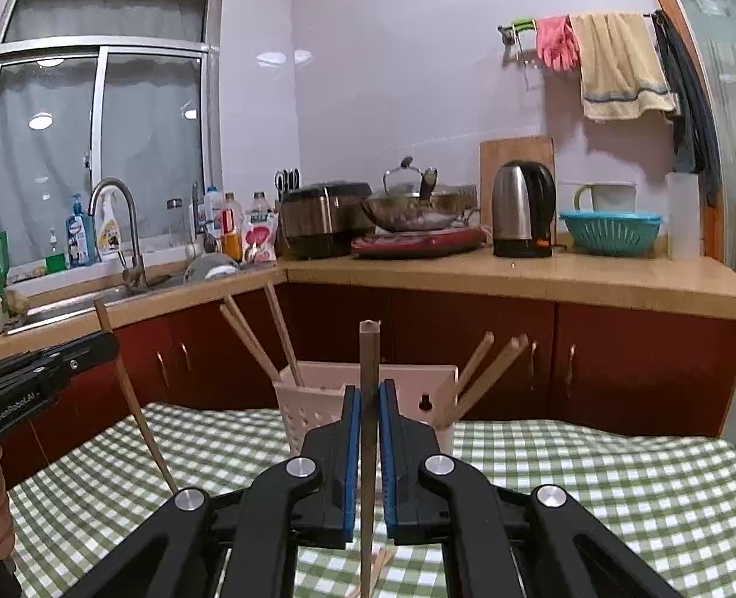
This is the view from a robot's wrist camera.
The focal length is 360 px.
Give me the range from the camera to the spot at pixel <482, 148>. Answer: approx. 43.4 in
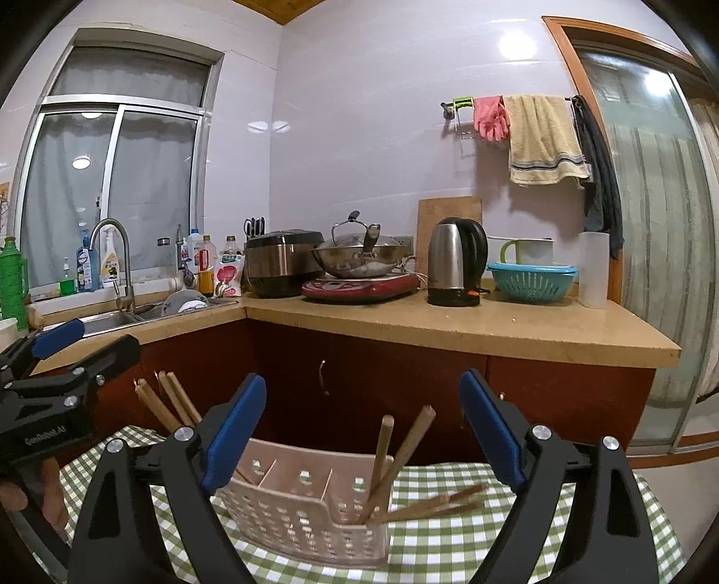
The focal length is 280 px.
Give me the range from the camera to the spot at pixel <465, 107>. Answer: approx. 32.4 in
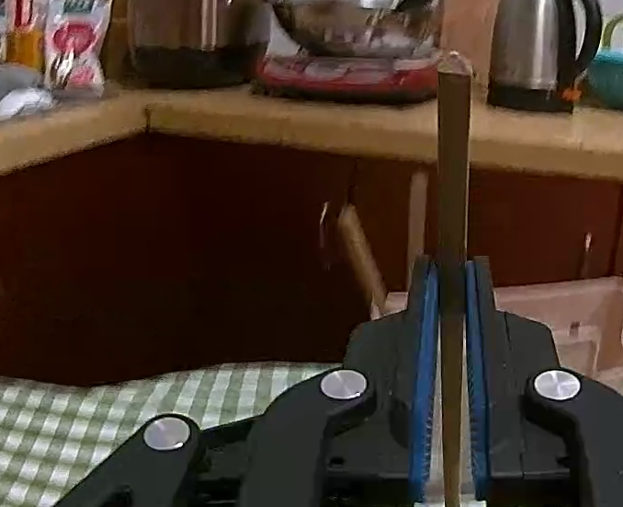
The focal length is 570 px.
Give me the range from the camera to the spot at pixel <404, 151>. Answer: approx. 28.1 in
